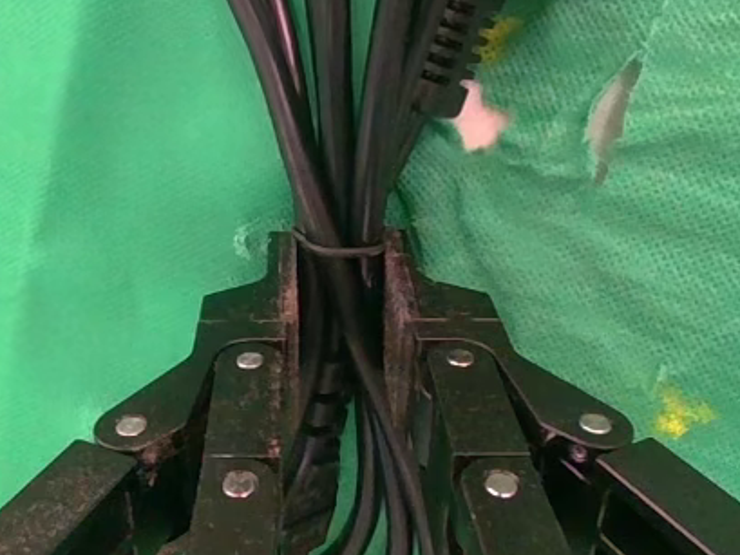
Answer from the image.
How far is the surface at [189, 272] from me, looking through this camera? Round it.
about 20 centimeters
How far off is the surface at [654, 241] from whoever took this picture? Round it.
about 17 centimeters
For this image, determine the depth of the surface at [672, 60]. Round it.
about 16 centimeters
